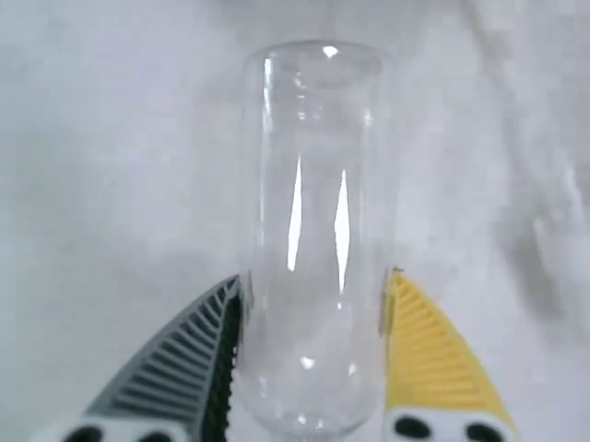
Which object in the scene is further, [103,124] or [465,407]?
[103,124]

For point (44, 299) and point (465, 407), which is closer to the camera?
point (465, 407)

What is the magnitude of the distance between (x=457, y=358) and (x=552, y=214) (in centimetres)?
6.2

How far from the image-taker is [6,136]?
152mm

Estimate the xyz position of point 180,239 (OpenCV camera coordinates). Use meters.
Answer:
(-0.042, 0.006, 0.151)

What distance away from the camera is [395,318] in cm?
11.8

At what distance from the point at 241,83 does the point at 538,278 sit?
0.12 meters

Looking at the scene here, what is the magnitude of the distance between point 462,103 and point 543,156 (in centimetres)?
2.9

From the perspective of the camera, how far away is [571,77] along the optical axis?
0.403 feet

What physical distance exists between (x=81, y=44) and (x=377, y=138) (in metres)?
0.10

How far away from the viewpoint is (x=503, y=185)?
13.1 centimetres

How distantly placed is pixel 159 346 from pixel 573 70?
0.14 meters

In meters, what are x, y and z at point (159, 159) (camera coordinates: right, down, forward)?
(-0.048, -0.023, 0.146)

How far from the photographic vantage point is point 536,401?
5.65 inches

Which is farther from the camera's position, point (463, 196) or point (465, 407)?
point (463, 196)

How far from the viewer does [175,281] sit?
0.508 ft

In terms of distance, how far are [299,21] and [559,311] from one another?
4.92 inches

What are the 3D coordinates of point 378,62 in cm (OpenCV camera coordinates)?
(2.5, -5.0, 12.9)

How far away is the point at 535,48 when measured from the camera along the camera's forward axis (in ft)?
0.40

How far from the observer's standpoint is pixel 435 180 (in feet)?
0.44

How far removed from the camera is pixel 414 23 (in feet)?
0.41
